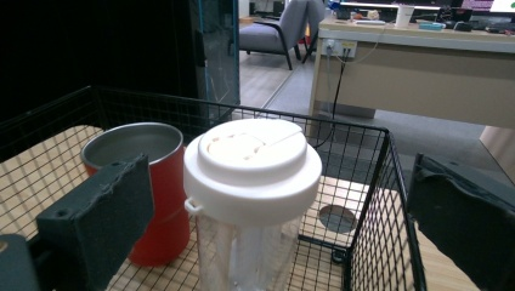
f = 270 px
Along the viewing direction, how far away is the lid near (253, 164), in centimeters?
13.7 centimeters

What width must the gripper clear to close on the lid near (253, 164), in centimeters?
7.7 centimeters

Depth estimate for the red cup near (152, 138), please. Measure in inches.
10.8 inches

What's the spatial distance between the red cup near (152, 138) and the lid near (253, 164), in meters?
0.173 meters

